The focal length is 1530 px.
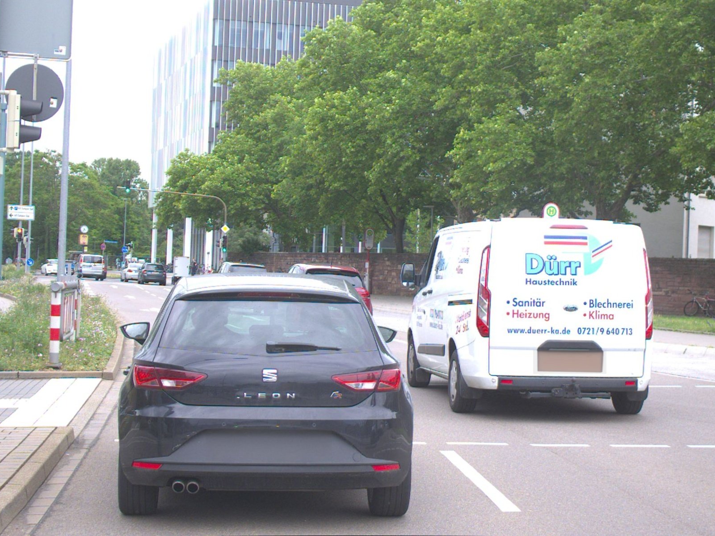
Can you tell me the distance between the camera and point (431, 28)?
71244mm

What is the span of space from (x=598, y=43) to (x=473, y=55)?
8.43 m

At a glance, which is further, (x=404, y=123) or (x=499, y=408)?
(x=404, y=123)

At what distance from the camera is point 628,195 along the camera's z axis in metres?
72.2

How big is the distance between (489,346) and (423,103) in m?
51.6

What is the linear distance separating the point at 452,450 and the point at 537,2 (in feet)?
195

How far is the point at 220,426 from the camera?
7985mm

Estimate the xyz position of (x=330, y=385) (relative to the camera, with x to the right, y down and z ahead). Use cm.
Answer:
(-14, 61, 798)

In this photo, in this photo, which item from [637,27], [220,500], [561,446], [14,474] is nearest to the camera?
[220,500]

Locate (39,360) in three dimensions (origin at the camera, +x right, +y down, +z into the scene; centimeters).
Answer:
(-426, 123, 2052)

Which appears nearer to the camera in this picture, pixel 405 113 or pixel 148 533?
pixel 148 533

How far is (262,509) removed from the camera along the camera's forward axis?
794cm

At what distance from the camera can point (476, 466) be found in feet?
39.3

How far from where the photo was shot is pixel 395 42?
248ft

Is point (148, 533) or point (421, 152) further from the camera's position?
point (421, 152)

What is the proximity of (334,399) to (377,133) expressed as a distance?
2436 inches

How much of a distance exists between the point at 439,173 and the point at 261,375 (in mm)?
68939

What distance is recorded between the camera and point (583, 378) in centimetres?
1438

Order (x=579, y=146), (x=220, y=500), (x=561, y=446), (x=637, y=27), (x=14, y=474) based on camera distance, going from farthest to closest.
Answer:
1. (x=579, y=146)
2. (x=637, y=27)
3. (x=561, y=446)
4. (x=14, y=474)
5. (x=220, y=500)

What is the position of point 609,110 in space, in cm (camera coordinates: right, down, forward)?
(907, -562, 5524)

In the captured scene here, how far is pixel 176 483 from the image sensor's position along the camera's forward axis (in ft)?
26.1

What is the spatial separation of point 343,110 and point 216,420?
6257cm

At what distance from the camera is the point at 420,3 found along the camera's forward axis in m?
71.5
